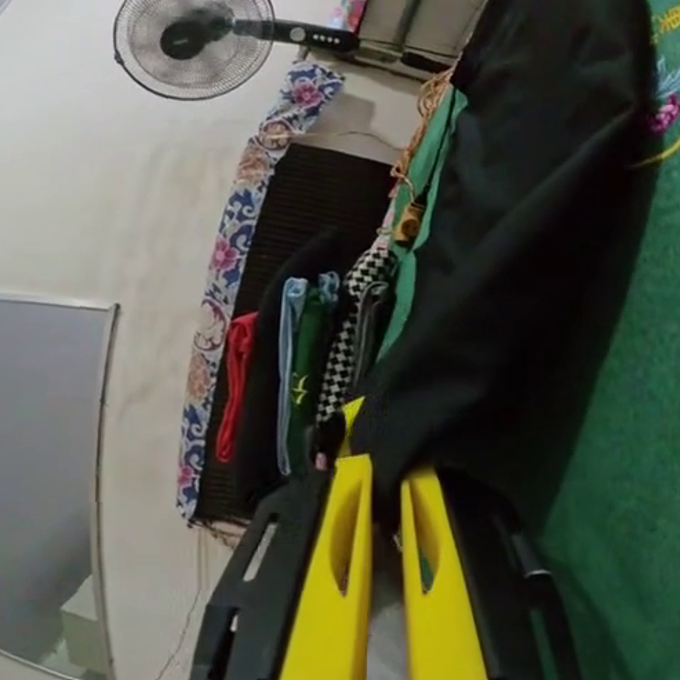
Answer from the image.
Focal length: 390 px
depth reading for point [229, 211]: 1.60m
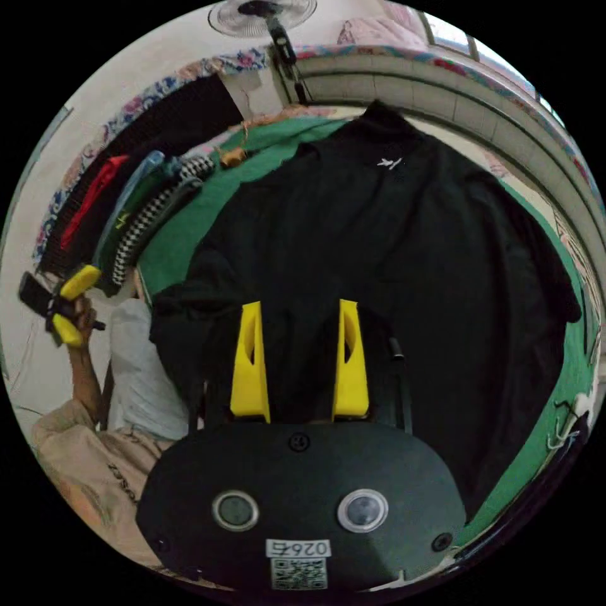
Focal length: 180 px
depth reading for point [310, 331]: 0.24m
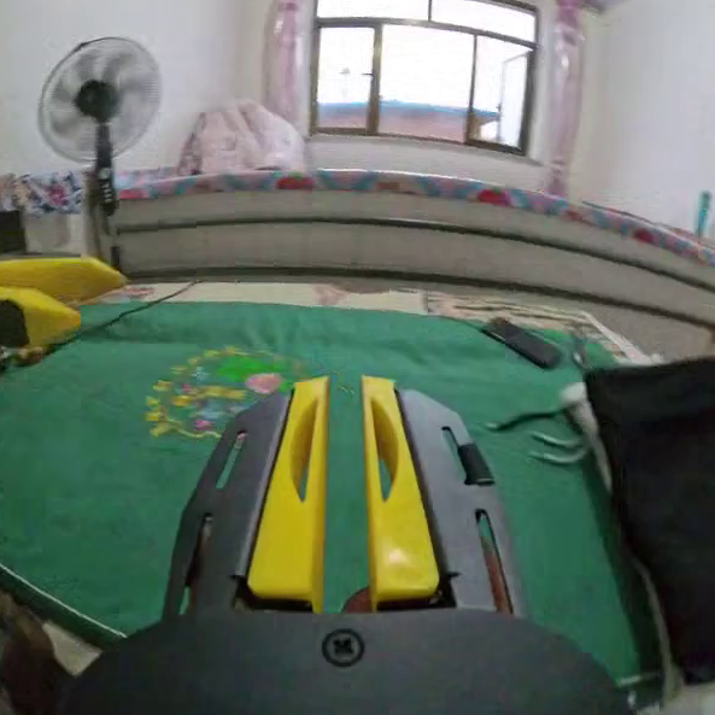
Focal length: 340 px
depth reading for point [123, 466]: 0.46m
